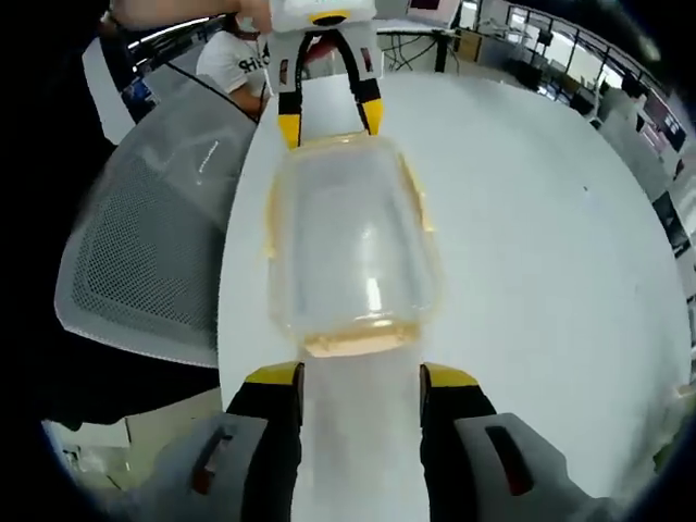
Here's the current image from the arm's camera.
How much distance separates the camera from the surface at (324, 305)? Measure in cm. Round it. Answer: 19 centimeters
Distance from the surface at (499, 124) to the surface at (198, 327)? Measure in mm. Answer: 579 millimeters
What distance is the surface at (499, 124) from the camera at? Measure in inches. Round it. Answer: 13 inches
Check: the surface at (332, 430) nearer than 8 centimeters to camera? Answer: no
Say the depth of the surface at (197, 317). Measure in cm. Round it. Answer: 20 centimeters
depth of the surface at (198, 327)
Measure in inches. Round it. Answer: 8 inches
